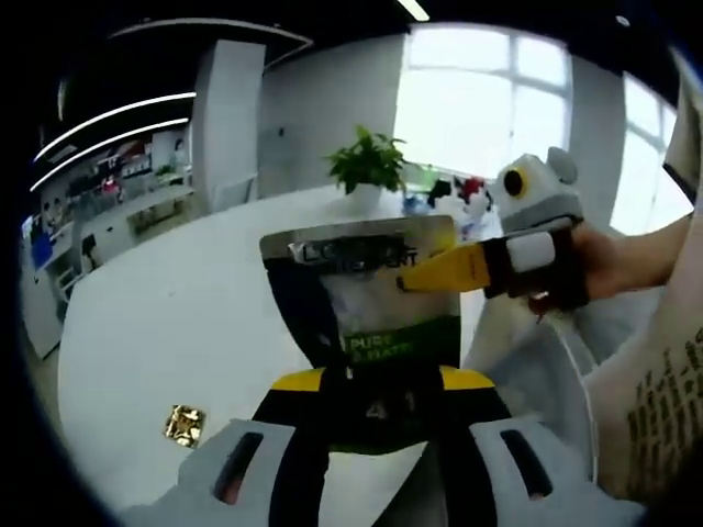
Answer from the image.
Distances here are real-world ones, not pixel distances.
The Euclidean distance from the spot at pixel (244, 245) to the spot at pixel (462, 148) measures 205.4 cm.
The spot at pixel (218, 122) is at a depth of 170.7 cm.
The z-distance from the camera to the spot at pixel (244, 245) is 65.3 cm.
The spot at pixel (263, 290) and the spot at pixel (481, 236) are 80.1 cm apart.
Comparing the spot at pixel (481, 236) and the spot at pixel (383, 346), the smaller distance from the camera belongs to the spot at pixel (383, 346).
